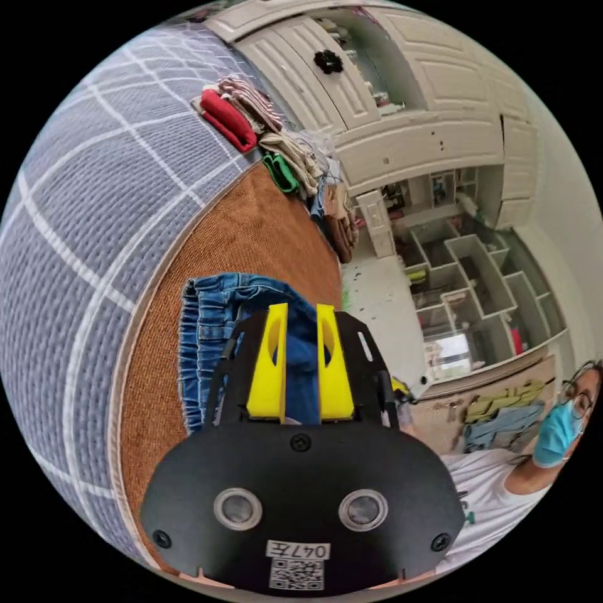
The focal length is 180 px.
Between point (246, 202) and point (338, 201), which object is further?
point (338, 201)

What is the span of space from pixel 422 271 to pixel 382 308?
752 millimetres

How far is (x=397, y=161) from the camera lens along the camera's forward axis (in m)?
1.056

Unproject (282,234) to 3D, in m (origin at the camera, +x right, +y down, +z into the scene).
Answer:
(-0.064, -0.219, 0.517)

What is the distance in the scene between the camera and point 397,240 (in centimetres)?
226.3

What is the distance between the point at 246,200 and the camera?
0.390 metres

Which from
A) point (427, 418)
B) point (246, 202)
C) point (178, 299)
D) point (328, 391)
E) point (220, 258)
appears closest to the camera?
point (328, 391)

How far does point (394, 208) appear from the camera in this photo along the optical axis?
2.066 m

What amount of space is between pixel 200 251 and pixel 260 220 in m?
0.221

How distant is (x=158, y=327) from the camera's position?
0.170 metres

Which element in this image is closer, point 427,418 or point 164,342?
point 164,342

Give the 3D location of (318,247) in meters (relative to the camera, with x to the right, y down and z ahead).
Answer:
(0.073, -0.271, 0.791)

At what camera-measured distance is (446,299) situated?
1.522 meters

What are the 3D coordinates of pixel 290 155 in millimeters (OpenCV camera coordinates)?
(-47, -561, 518)

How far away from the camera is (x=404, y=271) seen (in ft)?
6.356

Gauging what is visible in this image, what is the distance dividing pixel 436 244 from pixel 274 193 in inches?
115.11

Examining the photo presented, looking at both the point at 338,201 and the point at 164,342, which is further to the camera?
the point at 338,201

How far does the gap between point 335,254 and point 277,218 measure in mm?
552

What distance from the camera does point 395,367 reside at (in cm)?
151.6

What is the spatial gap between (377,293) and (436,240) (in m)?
1.631

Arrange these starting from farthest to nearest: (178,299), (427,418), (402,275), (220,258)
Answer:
(402,275)
(427,418)
(220,258)
(178,299)

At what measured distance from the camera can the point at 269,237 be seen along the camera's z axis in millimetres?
451

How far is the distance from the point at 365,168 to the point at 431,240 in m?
1.928
